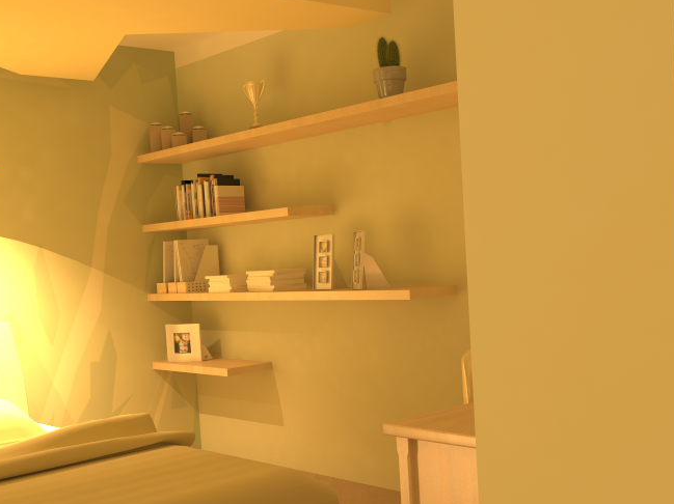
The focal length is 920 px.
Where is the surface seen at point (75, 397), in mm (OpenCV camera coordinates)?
(-1440, 802, 5001)

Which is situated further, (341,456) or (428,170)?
(341,456)

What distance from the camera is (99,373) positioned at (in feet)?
16.8

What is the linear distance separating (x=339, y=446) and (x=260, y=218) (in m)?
1.22

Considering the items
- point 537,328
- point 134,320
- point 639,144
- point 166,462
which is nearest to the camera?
point 639,144

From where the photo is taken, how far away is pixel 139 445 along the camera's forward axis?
3.51 metres

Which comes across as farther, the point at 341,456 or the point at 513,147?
the point at 341,456

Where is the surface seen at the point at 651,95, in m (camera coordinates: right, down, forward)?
(0.39, -0.19, 1.16)

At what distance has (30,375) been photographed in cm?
484

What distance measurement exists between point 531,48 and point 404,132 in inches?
115

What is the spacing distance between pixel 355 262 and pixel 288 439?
4.10ft

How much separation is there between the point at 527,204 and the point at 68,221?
4.11 metres

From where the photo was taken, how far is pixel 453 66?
3976 mm

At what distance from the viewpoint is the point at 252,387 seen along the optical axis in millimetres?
5129

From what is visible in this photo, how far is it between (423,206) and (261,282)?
97 centimetres

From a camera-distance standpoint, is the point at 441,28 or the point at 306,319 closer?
the point at 441,28

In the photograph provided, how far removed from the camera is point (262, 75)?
4.94m

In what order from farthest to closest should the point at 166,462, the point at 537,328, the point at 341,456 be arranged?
the point at 341,456, the point at 166,462, the point at 537,328

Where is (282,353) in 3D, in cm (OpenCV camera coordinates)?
(-29, 54, 491)

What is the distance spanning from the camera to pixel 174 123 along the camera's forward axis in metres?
5.52

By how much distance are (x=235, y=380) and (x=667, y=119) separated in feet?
14.1

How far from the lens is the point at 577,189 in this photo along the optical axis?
4.08 feet

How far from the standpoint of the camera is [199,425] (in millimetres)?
5541
